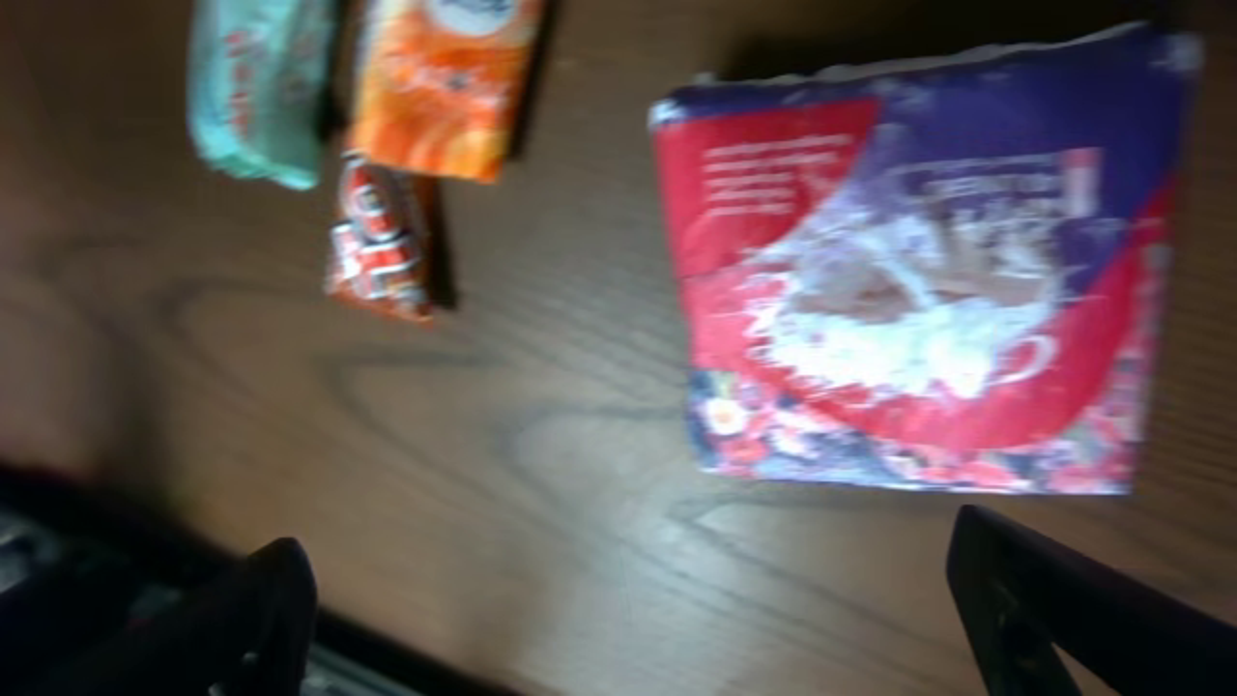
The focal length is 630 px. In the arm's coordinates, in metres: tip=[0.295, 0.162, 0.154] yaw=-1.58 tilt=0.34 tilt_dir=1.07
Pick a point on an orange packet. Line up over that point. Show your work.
Orange packet: pixel (449, 47)
Where the gripper would land: (719, 367)
Gap right in the image ≈ -0.097 m
Gap up in the image ≈ 0.098 m
Image right, in the arm's axes = (cos(yaw), sin(yaw)) = (cos(-1.58), sin(-1.58)) = (-0.009, -1.000)
Image up, in the arm's axes = (-sin(yaw), cos(yaw)) = (1.000, -0.009)
Move = gap right × image right + gap up × image up = -0.097 × (-0.009, -1.000) + 0.098 × (1.000, -0.009) = (0.099, 0.096) m
New position = tip + move = (0.295, 0.162) + (0.099, 0.096) = (0.394, 0.258) m
Distance to move = √(0.099² + 0.096²) = 0.138 m
Lined up already (within 0.02 m)? 0.138 ≥ 0.02, so no
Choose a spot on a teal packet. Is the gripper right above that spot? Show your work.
Teal packet: pixel (259, 45)
Where the gripper would land: (719, 367)
Gap right in the image ≈ -0.176 m
Gap up in the image ≈ 0.103 m
Image right, in the arm's axes = (cos(yaw), sin(yaw)) = (cos(-1.58), sin(-1.58)) = (-0.009, -1.000)
Image up, in the arm's axes = (-sin(yaw), cos(yaw)) = (1.000, -0.009)
Move = gap right × image right + gap up × image up = -0.176 × (-0.009, -1.000) + 0.103 × (1.000, -0.009) = (0.105, 0.175) m
New position = tip + move = (0.295, 0.162) + (0.105, 0.175) = (0.400, 0.337) m
Distance to move = √(0.105² + 0.175²) = 0.204 m
Lined up (within 0.02 m)? 0.204 ≥ 0.02, so no
